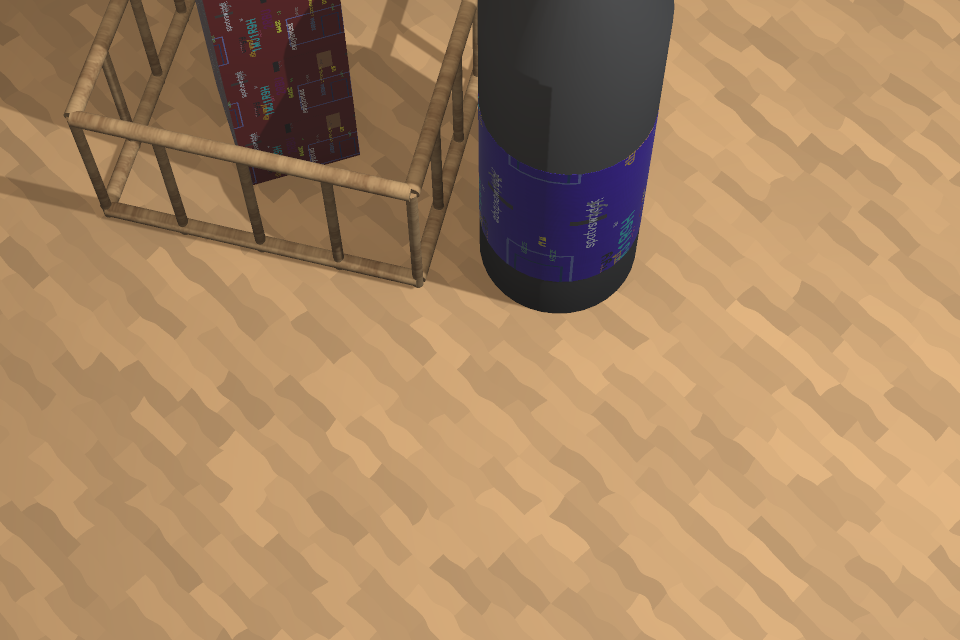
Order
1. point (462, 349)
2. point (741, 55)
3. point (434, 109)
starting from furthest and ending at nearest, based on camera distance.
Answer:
1. point (741, 55)
2. point (462, 349)
3. point (434, 109)

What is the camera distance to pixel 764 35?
108.2 cm

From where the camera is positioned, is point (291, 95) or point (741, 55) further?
point (741, 55)

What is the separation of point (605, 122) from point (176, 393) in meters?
0.302

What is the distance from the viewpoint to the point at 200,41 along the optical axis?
3.549 ft

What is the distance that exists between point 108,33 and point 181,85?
0.375 feet

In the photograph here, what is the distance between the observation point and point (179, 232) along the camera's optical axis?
1023 millimetres

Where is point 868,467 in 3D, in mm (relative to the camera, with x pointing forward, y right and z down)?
(967, 206, 78)

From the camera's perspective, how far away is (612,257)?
0.963 meters

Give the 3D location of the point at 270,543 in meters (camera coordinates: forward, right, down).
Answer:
(0.951, -0.109, 0.117)

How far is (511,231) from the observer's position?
93.8 cm

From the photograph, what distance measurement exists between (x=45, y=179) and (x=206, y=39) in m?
0.131

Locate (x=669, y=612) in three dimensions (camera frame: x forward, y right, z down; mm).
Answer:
(934, 97, 150)

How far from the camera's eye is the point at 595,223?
3.002ft

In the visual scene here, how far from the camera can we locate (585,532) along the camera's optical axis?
952 mm

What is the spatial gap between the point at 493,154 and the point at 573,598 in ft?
0.765

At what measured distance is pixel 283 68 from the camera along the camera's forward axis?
3.103 feet

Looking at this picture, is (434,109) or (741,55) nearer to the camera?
(434,109)

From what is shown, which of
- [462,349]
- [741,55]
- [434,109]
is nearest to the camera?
[434,109]

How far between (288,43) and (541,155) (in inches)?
6.28

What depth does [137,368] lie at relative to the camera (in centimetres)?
99.3

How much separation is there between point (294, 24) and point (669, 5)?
20.7cm

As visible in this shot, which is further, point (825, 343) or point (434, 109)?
point (825, 343)
